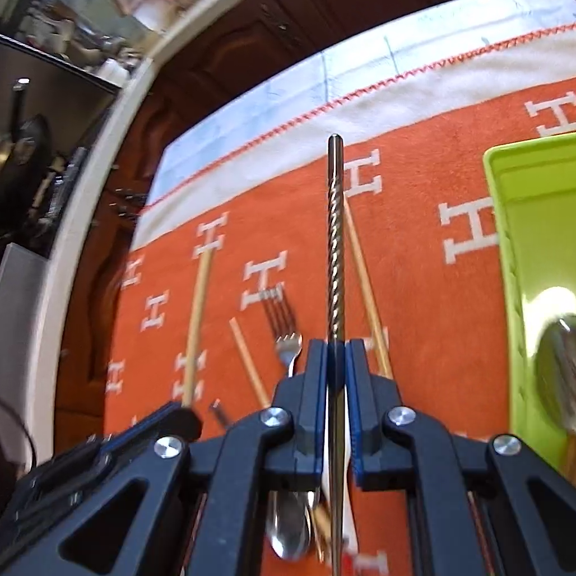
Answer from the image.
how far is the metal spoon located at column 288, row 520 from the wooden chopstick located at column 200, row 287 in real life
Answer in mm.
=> approx. 232 mm
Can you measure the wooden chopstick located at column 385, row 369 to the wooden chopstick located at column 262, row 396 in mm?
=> approx. 98 mm
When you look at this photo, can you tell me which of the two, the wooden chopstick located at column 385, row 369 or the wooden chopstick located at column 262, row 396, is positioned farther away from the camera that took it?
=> the wooden chopstick located at column 262, row 396
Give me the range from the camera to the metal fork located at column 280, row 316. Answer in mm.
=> approx. 262 mm
